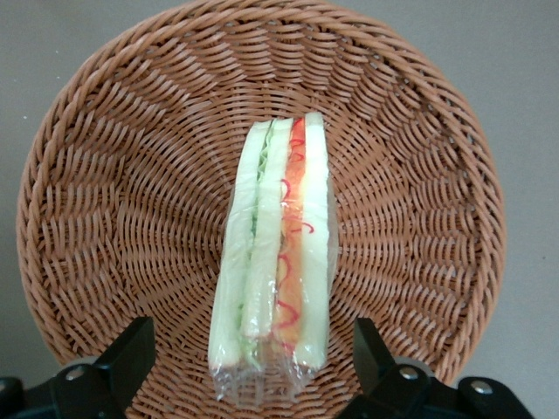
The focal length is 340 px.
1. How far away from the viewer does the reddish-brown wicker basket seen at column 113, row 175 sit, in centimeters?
Close to 23.7 centimeters.
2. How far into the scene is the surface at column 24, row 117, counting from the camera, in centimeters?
It's 24.7 centimeters away.
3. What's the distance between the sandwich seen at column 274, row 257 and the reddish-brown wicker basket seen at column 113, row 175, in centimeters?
15.1 centimeters or so.
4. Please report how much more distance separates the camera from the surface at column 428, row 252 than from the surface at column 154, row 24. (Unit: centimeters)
The surface at column 428, row 252 is farther by 4.8 centimeters.
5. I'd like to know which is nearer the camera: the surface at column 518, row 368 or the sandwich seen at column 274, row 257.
Going with the sandwich seen at column 274, row 257.
